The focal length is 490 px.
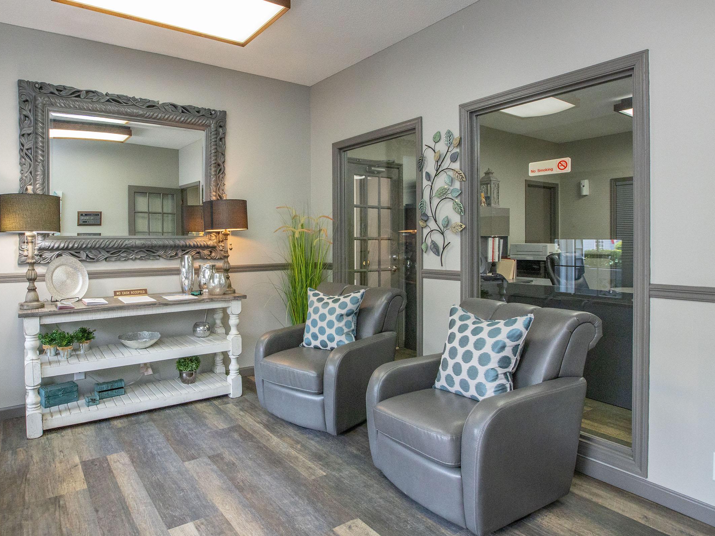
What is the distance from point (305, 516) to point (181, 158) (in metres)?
2.94

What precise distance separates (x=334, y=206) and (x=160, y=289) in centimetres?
163

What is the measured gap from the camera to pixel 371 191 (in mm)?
4083

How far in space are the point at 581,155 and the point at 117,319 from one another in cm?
335

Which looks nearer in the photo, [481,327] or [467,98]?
[481,327]

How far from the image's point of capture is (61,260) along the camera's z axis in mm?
3309

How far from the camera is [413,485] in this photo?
2146 mm

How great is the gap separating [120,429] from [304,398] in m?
1.20

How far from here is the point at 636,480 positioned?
2332 mm

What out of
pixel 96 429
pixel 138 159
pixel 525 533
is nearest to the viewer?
pixel 525 533

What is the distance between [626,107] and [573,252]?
76 centimetres

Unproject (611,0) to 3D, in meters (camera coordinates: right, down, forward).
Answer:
(1.23, -1.29, 2.39)

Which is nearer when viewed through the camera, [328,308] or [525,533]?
[525,533]

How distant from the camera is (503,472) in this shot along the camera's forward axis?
1935 mm

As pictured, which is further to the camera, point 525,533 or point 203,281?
point 203,281

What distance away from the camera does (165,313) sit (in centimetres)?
384

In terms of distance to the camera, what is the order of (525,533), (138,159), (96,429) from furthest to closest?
(138,159)
(96,429)
(525,533)

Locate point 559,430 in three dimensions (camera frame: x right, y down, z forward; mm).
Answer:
(875, 707, 2133)

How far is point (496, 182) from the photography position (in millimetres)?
3080

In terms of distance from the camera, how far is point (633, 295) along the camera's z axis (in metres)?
2.38

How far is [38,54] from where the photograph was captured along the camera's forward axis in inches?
130

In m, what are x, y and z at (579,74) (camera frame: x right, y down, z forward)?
(1.14, -0.99, 2.54)

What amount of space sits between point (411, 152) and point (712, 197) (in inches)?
78.9
